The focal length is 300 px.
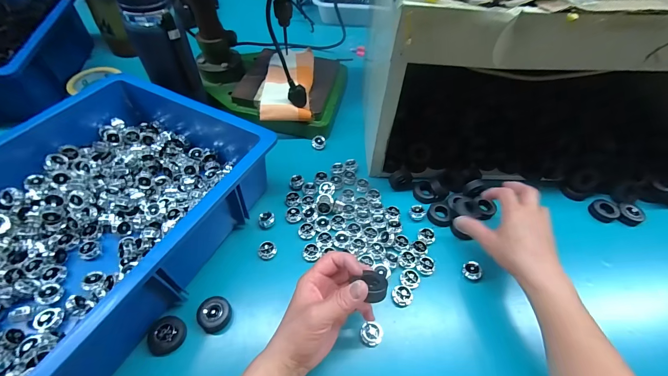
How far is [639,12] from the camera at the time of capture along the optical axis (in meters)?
0.317

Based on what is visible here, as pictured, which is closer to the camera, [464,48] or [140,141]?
[464,48]

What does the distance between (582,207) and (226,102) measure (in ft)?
2.221

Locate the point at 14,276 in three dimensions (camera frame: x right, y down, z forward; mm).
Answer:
(-404, 112, 373)

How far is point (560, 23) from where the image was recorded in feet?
1.061

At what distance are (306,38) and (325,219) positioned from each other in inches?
24.42

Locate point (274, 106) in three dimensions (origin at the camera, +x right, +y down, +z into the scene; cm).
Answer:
(-10.6, -14.5, 52.6)

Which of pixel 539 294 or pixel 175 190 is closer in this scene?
pixel 539 294

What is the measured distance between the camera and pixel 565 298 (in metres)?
0.300

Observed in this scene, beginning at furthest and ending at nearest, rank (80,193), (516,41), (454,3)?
(80,193) > (516,41) > (454,3)

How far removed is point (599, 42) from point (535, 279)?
285 mm

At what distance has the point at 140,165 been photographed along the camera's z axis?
472 mm

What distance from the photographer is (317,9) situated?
903 millimetres

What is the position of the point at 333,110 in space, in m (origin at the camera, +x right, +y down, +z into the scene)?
(-0.001, -0.156, 0.597)

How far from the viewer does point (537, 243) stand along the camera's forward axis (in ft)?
1.120

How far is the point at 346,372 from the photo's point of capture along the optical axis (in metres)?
0.334

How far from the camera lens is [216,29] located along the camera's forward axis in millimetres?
574

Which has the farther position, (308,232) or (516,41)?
(308,232)

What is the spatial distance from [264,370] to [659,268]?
58.7cm

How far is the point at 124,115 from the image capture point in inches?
20.85

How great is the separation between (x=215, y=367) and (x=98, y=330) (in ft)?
0.649

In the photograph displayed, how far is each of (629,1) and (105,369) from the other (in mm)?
711

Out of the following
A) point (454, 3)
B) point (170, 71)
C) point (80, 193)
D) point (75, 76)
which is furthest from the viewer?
point (75, 76)
